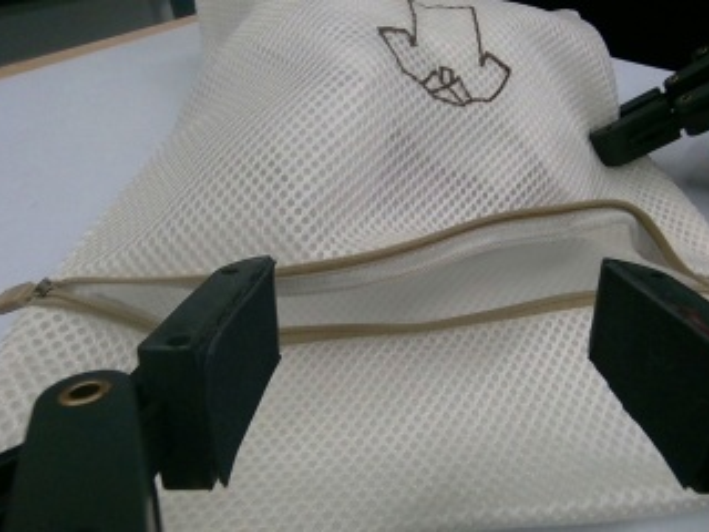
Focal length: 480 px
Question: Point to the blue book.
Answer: no blue book visible

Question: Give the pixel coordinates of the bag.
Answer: [364, 142]

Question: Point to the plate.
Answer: can't see any plate

